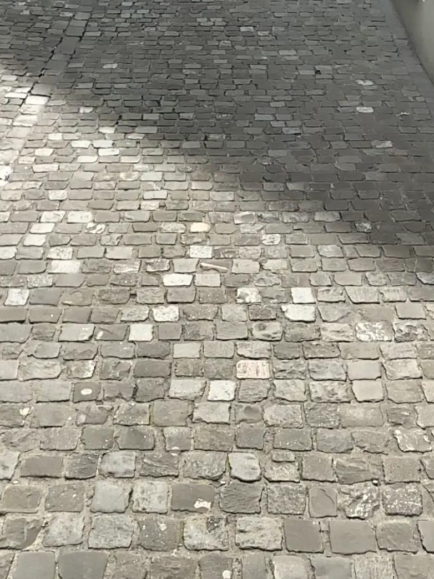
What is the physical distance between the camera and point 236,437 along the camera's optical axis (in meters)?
2.30

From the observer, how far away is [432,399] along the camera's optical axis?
2441mm

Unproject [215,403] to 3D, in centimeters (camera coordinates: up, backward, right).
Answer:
(-31, -243, 0)

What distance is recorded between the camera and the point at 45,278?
9.97 ft

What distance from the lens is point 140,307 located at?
9.40ft

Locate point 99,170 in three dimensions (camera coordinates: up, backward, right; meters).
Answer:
(0.52, -3.87, -0.52)

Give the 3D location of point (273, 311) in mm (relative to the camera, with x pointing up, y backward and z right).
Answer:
(-71, -2848, 182)

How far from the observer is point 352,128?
433cm

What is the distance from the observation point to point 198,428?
234cm

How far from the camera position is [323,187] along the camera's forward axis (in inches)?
146

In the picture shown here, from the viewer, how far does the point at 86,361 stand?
8.52ft

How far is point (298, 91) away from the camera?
483 centimetres
